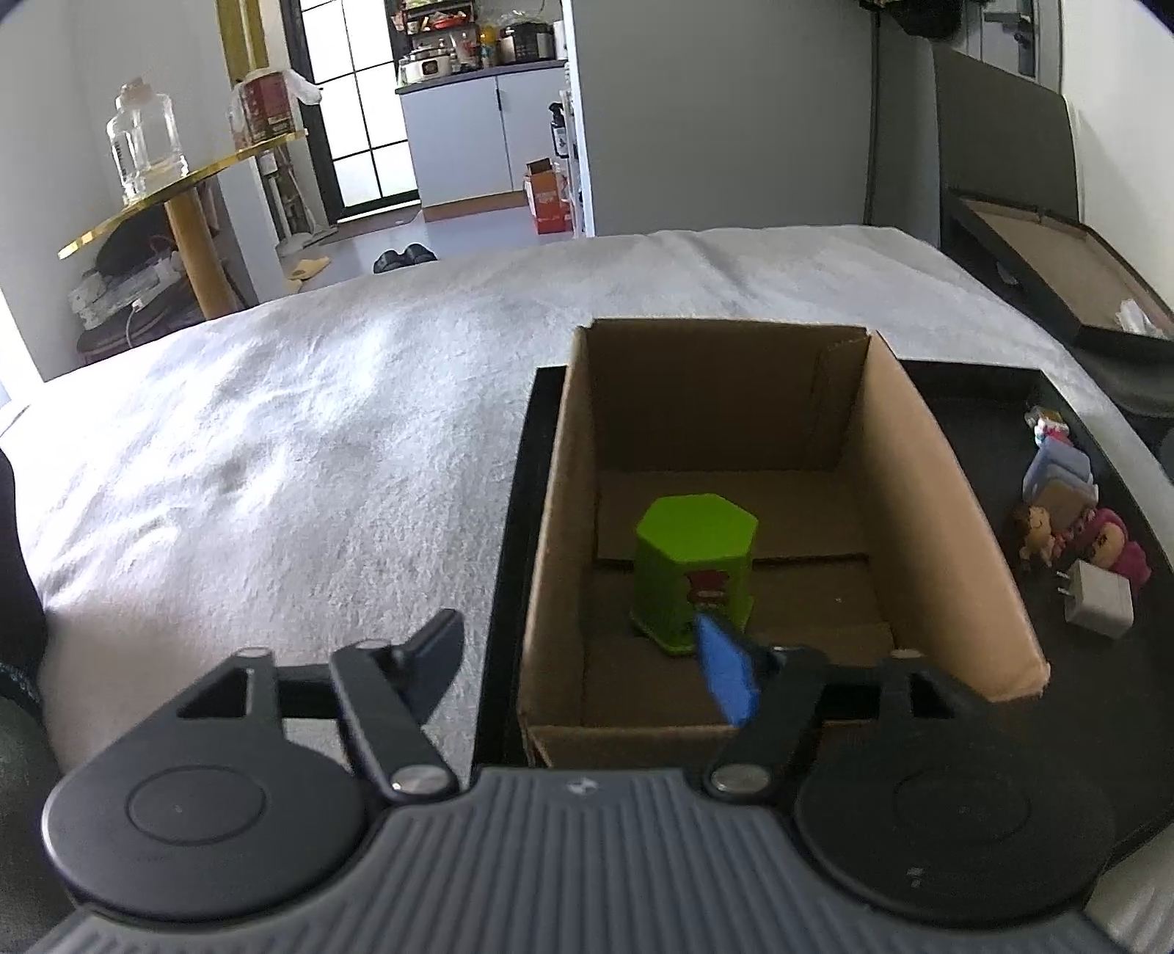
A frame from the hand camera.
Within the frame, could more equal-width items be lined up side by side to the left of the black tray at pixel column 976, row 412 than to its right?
yes

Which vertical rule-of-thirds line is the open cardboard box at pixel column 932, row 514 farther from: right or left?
left

